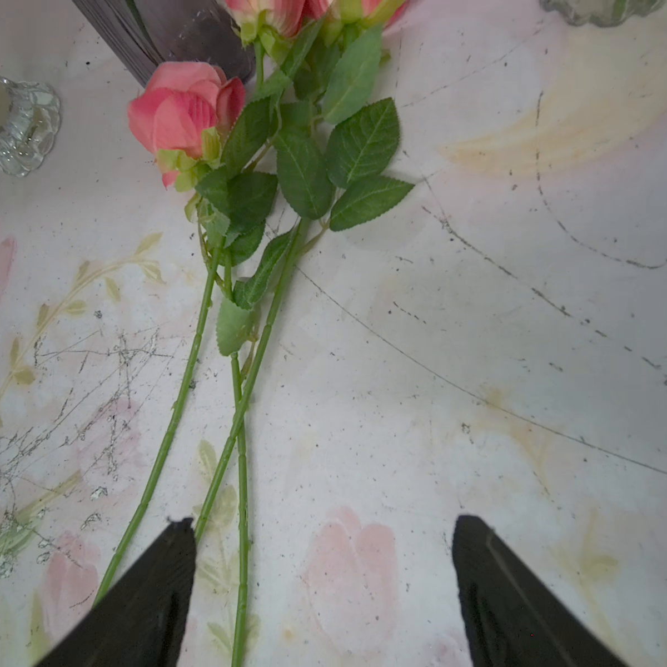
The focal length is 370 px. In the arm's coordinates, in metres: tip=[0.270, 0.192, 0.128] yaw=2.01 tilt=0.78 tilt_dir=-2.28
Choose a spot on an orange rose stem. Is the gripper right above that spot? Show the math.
Orange rose stem: at (212, 269)
Where the gripper would land: (403, 477)
Offset right in the picture ≈ -0.114 m
Offset up in the picture ≈ 0.115 m
Picture right, in the arm's axes = (cos(yaw), sin(yaw)) = (cos(2.01), sin(2.01)) = (-0.425, 0.905)
Picture up, in the arm's axes = (-sin(yaw), cos(yaw)) = (-0.905, -0.425)
Move = offset right * picture right + offset up * picture up = -0.114 * (-0.425, 0.905) + 0.115 * (-0.905, -0.425) = (-0.056, -0.152) m
Target = tip + move = (0.270, 0.192) + (-0.056, -0.152) = (0.214, 0.040) m
Distance to move = sqrt((-0.056)^2 + (-0.152)^2) = 0.162 m
Lined up (within 0.02 m)? 0.162 >= 0.02, so no
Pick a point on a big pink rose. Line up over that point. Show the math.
Big pink rose: at (190, 100)
Where the gripper would land: (403, 477)
Offset right in the picture ≈ -0.111 m
Offset up in the picture ≈ 0.206 m
Picture right, in the arm's axes = (cos(yaw), sin(yaw)) = (cos(2.01), sin(2.01)) = (-0.425, 0.905)
Picture up, in the arm's axes = (-sin(yaw), cos(yaw)) = (-0.905, -0.425)
Move = offset right * picture right + offset up * picture up = -0.111 * (-0.425, 0.905) + 0.206 * (-0.905, -0.425) = (-0.139, -0.188) m
Target = tip + move = (0.270, 0.192) + (-0.139, -0.188) = (0.131, 0.004) m
Distance to move = sqrt((-0.139)^2 + (-0.188)^2) = 0.234 m
Already lined up (within 0.02 m)? 0.234 >= 0.02, so no
